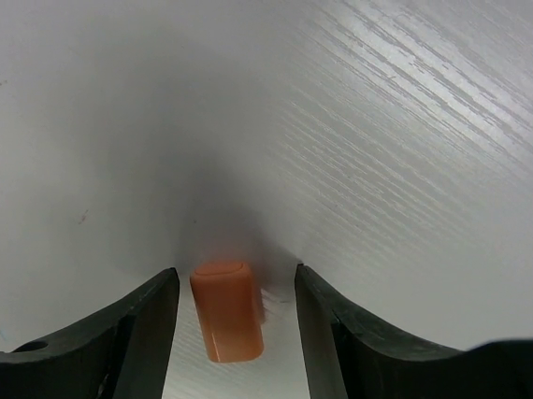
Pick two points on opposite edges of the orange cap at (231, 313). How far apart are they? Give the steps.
Real span ≈ 3.9 cm
Opposite edges: (219, 263), (242, 360)
Apparent span = √((242 − 219)² + (360 − 263)²) = 100 px
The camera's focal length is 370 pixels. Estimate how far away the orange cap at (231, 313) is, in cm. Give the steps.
Depth = focal length × real span ÷ apparent span = 370 × 3.9 ÷ 100 = 14.4 cm
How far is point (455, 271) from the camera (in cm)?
14.5
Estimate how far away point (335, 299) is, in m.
0.106
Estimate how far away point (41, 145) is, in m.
0.137
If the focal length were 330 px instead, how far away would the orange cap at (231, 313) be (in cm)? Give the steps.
Depth = focal length × real span ÷ apparent span = 330 × 3.9 ÷ 100 = 12.9 cm
